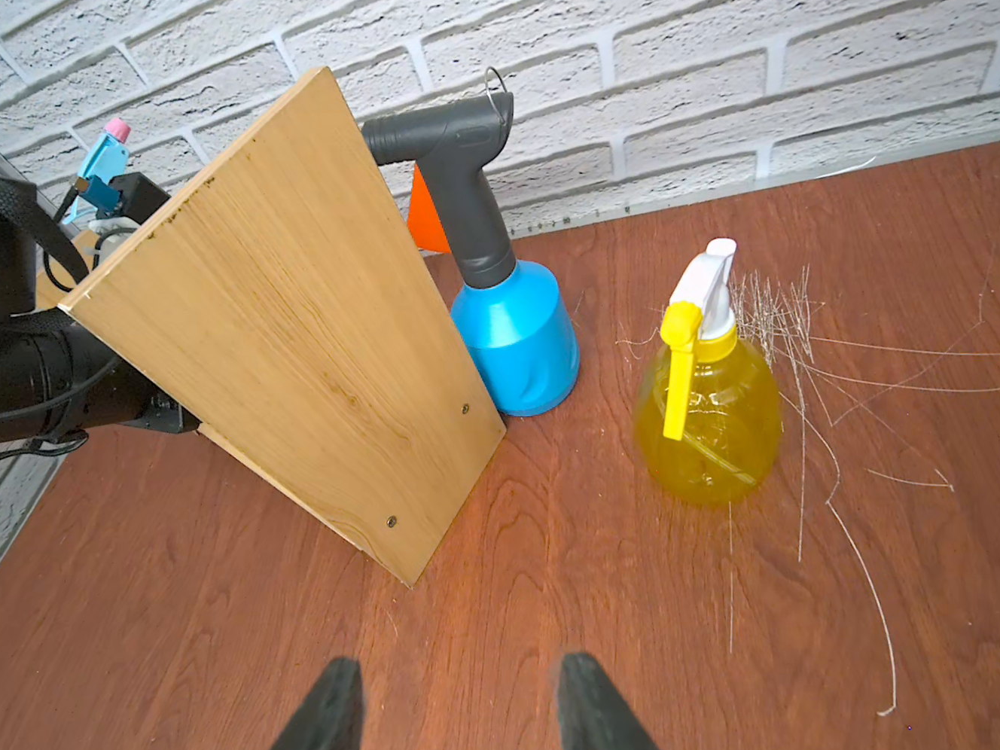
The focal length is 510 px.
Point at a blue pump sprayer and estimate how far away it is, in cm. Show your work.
Position in the image: (507, 312)
Endpoints: (435, 106), (520, 416)
Size in the image = √((520 − 435)² + (416 − 106)²) = 321 px
Real size ≈ 23.4 cm
Depth = focal length × real size ÷ size in the image = 510 × 23.4 ÷ 321 = 37.2 cm
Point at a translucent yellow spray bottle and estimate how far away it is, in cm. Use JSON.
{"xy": [708, 407], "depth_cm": 29.7}
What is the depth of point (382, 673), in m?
0.379
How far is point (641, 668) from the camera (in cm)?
32.4
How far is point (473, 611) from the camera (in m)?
0.382
